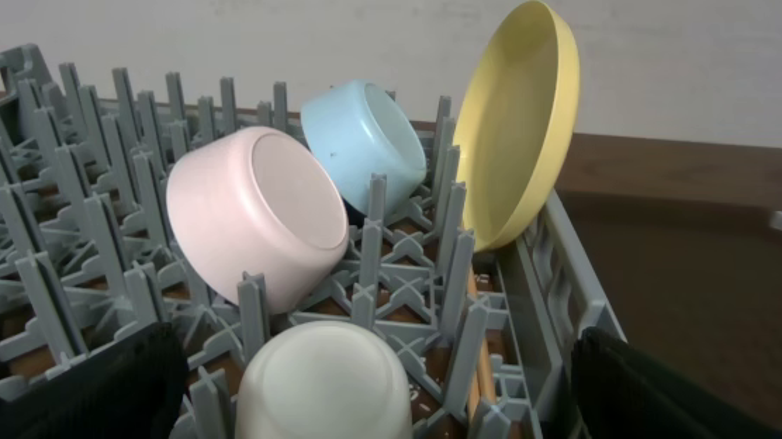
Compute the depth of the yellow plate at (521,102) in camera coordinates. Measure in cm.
35.2 cm
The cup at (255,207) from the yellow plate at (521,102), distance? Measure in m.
0.220 m
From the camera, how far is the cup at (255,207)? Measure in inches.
9.5 in
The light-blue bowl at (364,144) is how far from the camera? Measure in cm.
33.4 cm
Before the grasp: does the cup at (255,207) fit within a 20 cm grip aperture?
yes
